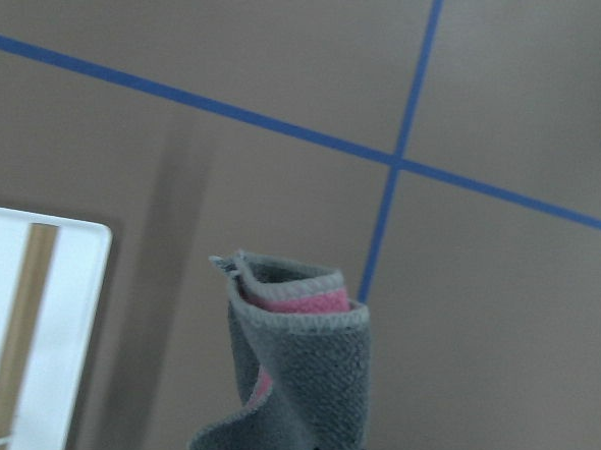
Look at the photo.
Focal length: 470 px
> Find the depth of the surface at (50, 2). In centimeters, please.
around 34.5 cm
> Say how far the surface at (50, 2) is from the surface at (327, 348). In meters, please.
around 0.350 m
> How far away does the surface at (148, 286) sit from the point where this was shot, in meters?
around 0.375 m
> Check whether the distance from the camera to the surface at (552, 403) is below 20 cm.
no
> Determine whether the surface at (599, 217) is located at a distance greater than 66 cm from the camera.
no
